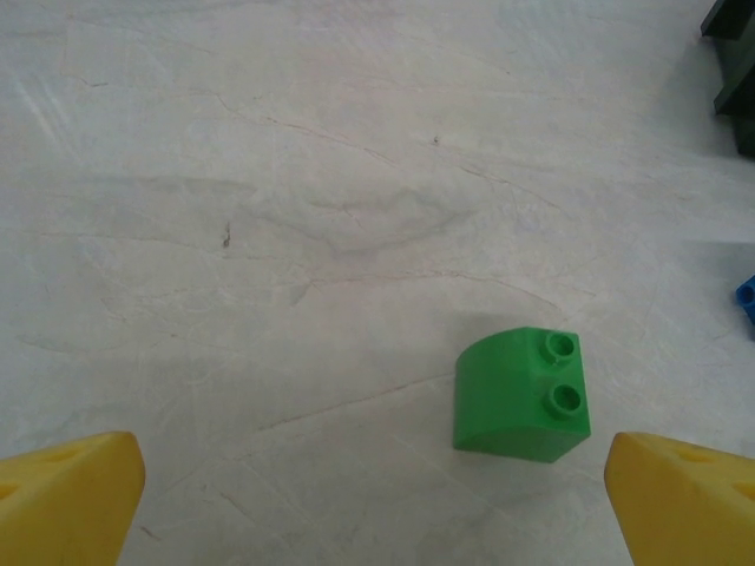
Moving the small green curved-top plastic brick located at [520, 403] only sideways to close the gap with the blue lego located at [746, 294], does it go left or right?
right

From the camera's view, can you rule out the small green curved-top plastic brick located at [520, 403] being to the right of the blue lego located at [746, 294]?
yes

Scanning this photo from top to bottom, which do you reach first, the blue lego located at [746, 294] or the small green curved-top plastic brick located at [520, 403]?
the blue lego

